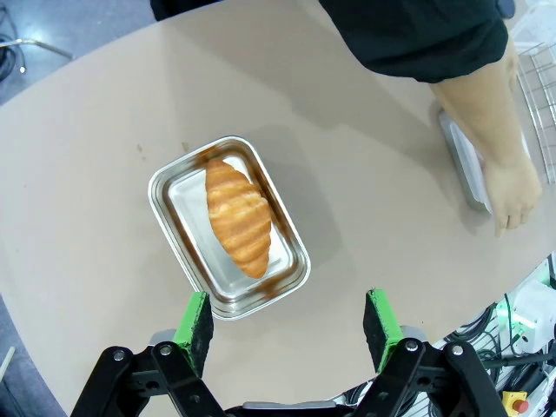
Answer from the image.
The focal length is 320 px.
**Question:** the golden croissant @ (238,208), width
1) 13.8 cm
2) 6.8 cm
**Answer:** 2

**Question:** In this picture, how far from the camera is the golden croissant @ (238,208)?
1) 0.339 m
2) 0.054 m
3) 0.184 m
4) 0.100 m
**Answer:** 1

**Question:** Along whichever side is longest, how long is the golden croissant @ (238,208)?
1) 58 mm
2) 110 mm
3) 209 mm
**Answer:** 2

